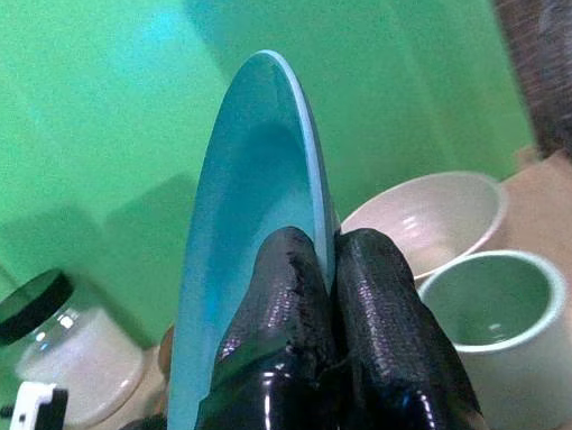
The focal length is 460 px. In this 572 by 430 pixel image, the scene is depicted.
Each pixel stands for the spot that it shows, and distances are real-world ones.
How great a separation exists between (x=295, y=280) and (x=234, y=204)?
0.163 meters

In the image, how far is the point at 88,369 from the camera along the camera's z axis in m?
0.503

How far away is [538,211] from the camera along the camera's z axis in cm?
42.1

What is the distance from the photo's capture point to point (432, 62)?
428mm

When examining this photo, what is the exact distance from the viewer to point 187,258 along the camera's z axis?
265mm

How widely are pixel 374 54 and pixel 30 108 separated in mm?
368

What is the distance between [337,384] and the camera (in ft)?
0.211

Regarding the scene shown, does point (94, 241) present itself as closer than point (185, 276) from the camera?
No

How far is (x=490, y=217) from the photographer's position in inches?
14.90

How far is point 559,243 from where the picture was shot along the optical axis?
38.1 centimetres

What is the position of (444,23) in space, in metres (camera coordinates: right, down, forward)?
(0.146, -0.177, 0.413)

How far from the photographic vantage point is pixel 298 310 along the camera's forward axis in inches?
2.59

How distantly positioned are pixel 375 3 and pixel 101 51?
0.275m

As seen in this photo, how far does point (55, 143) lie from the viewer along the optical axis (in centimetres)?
49.7

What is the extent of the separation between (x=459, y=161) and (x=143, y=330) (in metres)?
0.439

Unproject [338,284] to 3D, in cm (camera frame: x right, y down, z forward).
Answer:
(0.9, 1.2, 7.9)

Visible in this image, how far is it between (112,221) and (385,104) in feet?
1.097

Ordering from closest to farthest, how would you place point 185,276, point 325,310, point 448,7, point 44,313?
point 325,310, point 185,276, point 448,7, point 44,313

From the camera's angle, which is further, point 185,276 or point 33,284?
point 33,284

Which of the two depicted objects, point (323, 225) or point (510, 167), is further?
point (510, 167)

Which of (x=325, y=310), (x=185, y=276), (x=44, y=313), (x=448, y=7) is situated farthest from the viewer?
(x=44, y=313)

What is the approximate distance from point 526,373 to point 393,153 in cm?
27.3

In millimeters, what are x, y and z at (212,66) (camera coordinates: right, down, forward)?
(-75, -149, 452)
